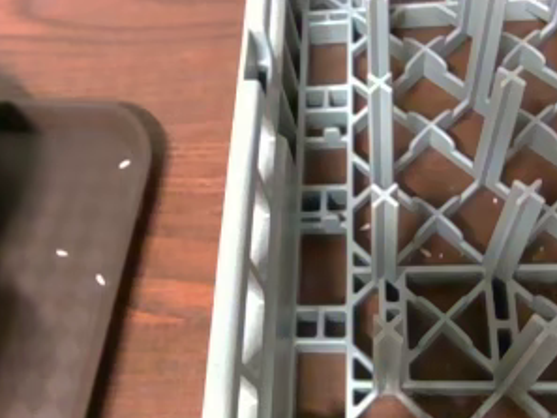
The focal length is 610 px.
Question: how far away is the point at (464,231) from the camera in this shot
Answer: 30.4 centimetres

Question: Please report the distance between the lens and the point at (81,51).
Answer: 42.1 centimetres

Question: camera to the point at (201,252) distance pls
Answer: 33.3 centimetres

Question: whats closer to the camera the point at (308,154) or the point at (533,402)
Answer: The point at (533,402)

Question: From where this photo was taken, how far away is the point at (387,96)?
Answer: 25.3 centimetres

